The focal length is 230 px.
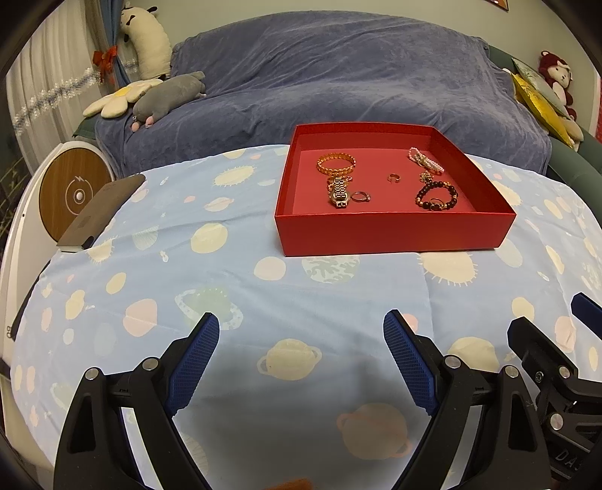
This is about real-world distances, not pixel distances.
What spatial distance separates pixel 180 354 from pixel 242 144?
0.843 m

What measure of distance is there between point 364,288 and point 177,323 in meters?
0.165

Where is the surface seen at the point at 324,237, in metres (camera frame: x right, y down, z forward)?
(0.019, -0.014, 0.196)

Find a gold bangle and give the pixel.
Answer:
(336, 163)

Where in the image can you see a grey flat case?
(98, 211)

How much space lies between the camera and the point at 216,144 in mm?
775

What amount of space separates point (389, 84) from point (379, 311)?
104.5 centimetres

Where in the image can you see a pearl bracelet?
(425,160)

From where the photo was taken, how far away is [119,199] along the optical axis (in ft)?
1.101

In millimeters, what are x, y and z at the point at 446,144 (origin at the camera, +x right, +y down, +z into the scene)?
(219, -166, 277)

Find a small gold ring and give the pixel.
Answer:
(393, 177)

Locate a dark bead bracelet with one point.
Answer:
(437, 196)

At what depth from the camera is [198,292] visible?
0.651 ft

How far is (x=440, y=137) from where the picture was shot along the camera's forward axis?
0.292 metres

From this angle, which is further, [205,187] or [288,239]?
[205,187]

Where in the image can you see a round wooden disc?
(72, 194)

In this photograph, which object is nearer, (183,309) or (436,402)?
(436,402)

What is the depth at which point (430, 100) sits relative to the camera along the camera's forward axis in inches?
26.19

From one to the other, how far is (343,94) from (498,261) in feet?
2.478

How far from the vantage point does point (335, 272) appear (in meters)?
0.201

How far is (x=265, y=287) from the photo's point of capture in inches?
7.77

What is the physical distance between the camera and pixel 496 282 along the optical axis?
0.171 metres

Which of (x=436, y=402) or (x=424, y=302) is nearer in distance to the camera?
(x=436, y=402)
